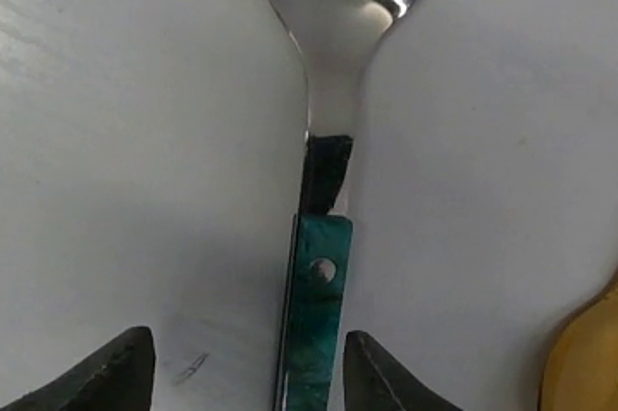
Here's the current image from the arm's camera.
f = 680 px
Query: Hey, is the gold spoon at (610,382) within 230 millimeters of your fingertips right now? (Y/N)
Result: Y.
